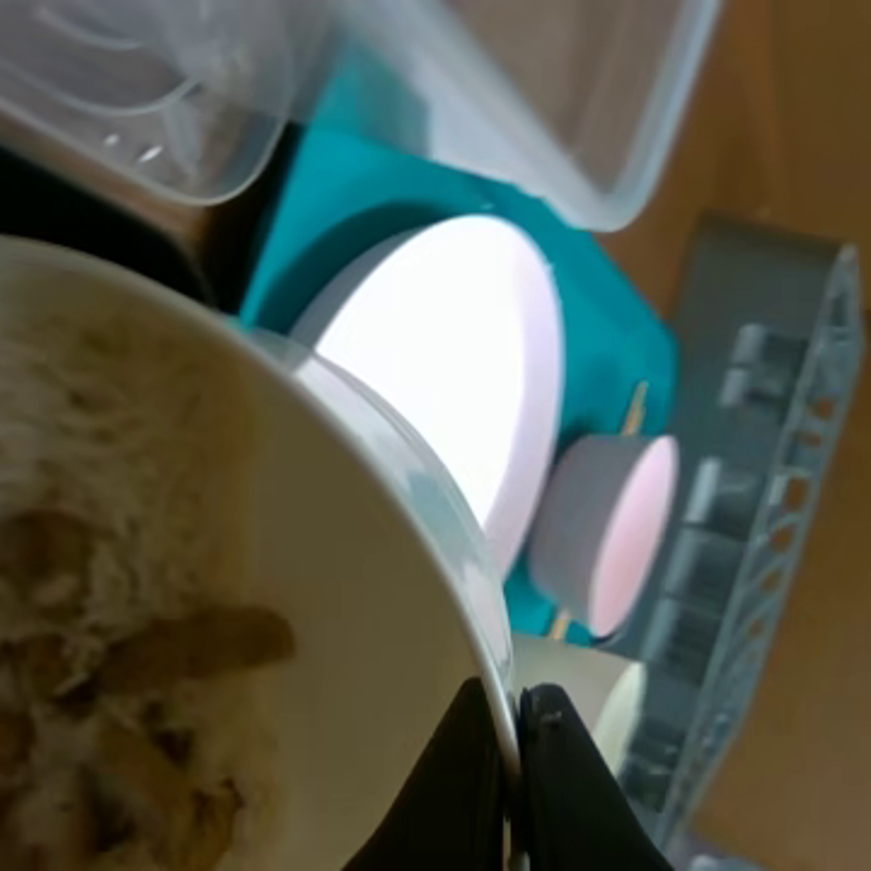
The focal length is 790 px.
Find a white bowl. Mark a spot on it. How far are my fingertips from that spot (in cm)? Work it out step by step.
Where the fingertips would meet: at (504, 716), depth ≈ 9.5 cm
White bowl: at (603, 509), depth ≈ 40.0 cm
Forward = object depth - fingertip depth = 40.0 - 9.5 = 30.5 cm
Right of the fingertips ≈ 4.7 cm
Down from the fingertips ≈ 0.3 cm
Straight-line distance = √(forward² + right² + down²) = √(30.5² + 4.7² + 0.3²) = 30.9 cm
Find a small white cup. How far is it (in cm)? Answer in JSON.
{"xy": [598, 676], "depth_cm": 35.5}
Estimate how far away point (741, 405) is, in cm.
54.3
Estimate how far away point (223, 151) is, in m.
0.18
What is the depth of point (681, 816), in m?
0.68
